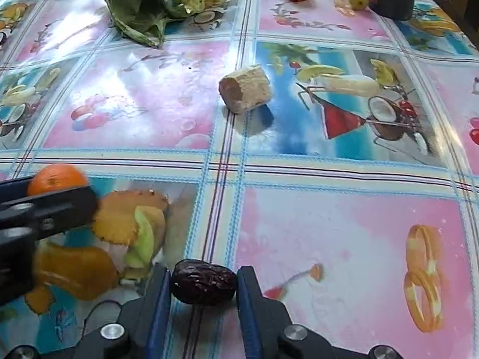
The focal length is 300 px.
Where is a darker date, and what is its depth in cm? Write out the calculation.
Position in the image: (203, 283)
Endpoints: (200, 304), (207, 262)
Size in pixels = sqrt((207 - 200)^2 + (304 - 262)^2) = 43 px
Real size ≈ 1.7 cm
Depth = focal length * real size / size in pixels = 300 * 1.7 / 43 = 11.9 cm
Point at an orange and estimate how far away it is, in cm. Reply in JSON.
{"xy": [52, 178], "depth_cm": 13.6}
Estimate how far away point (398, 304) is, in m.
0.108
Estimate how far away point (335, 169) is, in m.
0.149
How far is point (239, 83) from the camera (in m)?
0.162
